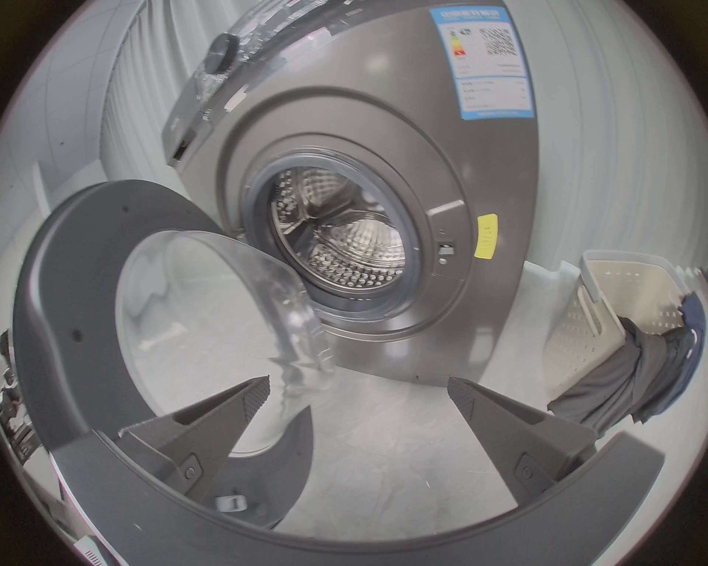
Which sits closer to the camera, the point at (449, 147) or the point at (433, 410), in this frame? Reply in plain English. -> The point at (449, 147) is nearer the lens.
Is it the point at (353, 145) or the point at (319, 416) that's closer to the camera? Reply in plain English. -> I'd say the point at (353, 145).
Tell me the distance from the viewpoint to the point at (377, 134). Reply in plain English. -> Depth: 16.0 cm.
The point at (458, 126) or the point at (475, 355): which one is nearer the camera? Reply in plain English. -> That would be the point at (458, 126).
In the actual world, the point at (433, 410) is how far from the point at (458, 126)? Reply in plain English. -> Straight line: 59.8 cm.
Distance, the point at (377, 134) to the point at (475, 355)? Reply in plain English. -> Somewhere around 39.4 cm.
